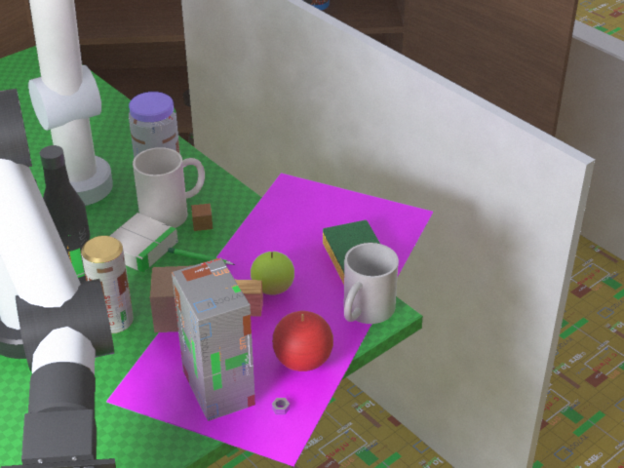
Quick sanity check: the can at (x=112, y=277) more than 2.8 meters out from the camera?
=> no
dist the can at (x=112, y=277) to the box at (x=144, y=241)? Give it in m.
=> 0.18 meters
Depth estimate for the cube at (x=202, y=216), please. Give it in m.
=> 1.59 meters
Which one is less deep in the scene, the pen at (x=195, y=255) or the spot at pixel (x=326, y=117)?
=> the pen at (x=195, y=255)
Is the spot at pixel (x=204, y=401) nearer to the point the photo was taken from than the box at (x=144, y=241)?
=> yes
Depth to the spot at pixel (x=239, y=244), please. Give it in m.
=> 1.57 meters
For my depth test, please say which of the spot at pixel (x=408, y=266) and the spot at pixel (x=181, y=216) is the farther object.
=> the spot at pixel (x=408, y=266)
